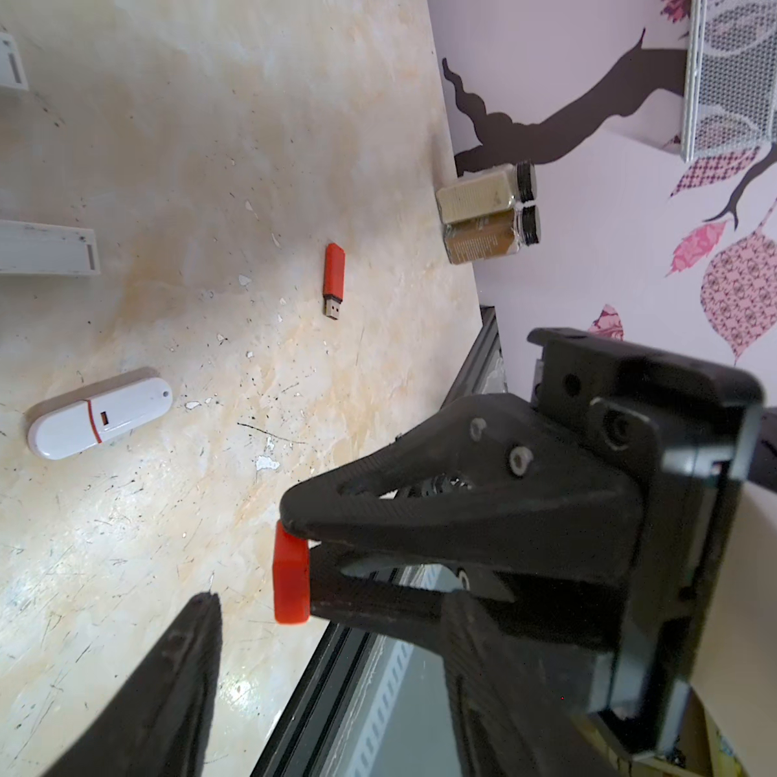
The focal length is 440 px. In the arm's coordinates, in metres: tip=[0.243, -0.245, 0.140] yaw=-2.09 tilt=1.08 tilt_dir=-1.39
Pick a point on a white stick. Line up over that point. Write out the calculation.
White stick: at (100, 417)
Going straight down, the gripper lands at: (57, 541)
Error right in the picture ≈ 0.009 m
Error up in the picture ≈ 0.044 m
Picture right, in the arm's axes = (cos(yaw), sin(yaw)) = (cos(-2.09), sin(-2.09)) = (-0.496, -0.868)
Picture up, in the arm's axes = (-sin(yaw), cos(yaw)) = (0.868, -0.496)
Move = error right × picture right + error up × picture up = 0.009 × (-0.496, -0.868) + 0.044 × (0.868, -0.496) = (0.034, -0.030) m
New position = tip + move = (0.243, -0.245) + (0.034, -0.030) = (0.277, -0.275) m
Distance to move = √(0.034² + (-0.030)²) = 0.045 m
Lined up to begin with (within 0.02 m)? 0.045 ≥ 0.02, so no
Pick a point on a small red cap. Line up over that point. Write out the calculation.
Small red cap: at (291, 585)
Going straight down, the gripper lands at: (57, 541)
Error right in the picture ≈ 0.001 m
Error up in the picture ≈ 0.005 m, ignoring height (the point only appears below the landing spot because of the viewpoint)
Picture right, in the arm's axes = (cos(yaw), sin(yaw)) = (cos(-2.09), sin(-2.09)) = (-0.496, -0.868)
Picture up, in the arm's axes = (-sin(yaw), cos(yaw)) = (0.868, -0.496)
Move = error right × picture right + error up × picture up = 0.001 × (-0.496, -0.868) + 0.005 × (0.868, -0.496) = (0.004, -0.003) m
New position = tip + move = (0.243, -0.245) + (0.004, -0.003) = (0.247, -0.248) m
Distance to move = √(0.004² + (-0.003)²) = 0.005 m
Lined up to begin with (within 0.02 m)? 0.005 < 0.02, so yes
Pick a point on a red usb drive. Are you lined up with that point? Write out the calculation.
Red usb drive: at (335, 276)
Going straight down, the gripper lands at: (57, 541)
Error right in the picture ≈ 0.180 m
Error up in the picture ≈ 0.149 m
Picture right, in the arm's axes = (cos(yaw), sin(yaw)) = (cos(-2.09), sin(-2.09)) = (-0.496, -0.868)
Picture up, in the arm's axes = (-sin(yaw), cos(yaw)) = (0.868, -0.496)
Move = error right × picture right + error up × picture up = 0.180 × (-0.496, -0.868) + 0.149 × (0.868, -0.496) = (0.040, -0.230) m
New position = tip + move = (0.243, -0.245) + (0.040, -0.230) = (0.283, -0.475) m
Distance to move = √(0.040² + (-0.230)²) = 0.233 m
Lined up (within 0.02 m)? 0.233 ≥ 0.02, so no
